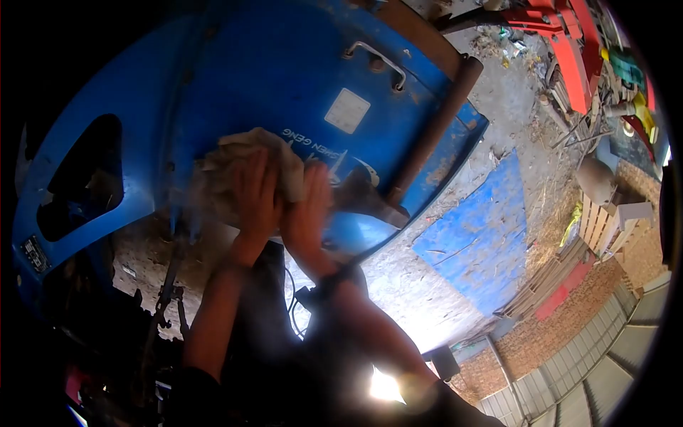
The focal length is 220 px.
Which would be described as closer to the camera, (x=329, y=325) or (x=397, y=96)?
(x=397, y=96)

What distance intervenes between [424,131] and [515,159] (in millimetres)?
1382

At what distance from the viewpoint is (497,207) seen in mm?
1429

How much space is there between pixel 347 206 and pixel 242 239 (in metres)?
0.206

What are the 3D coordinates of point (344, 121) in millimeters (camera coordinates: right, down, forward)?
(0, -148, 327)

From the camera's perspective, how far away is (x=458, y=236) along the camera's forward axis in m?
1.477

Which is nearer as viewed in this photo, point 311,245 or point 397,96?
point 397,96

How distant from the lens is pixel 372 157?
1.240 feet

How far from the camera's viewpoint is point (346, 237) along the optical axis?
743mm

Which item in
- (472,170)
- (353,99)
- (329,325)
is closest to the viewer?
(353,99)

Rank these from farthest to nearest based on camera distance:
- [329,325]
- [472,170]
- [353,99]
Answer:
[472,170] > [329,325] > [353,99]

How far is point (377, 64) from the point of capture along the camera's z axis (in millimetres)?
277

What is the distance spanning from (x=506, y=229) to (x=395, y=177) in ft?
6.411

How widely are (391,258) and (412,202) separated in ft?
3.375

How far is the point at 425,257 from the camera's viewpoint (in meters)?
1.523

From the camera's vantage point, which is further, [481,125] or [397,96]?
[481,125]

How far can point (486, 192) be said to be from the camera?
128.7 cm

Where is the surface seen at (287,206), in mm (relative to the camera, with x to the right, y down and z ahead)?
(-98, -14, 373)

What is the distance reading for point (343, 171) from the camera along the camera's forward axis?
38.2cm

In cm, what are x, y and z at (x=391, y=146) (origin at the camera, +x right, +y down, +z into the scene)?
(8.6, -12.2, 37.4)

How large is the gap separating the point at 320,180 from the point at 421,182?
0.205 meters

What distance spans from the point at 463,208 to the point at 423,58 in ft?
4.059

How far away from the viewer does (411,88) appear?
0.320 m
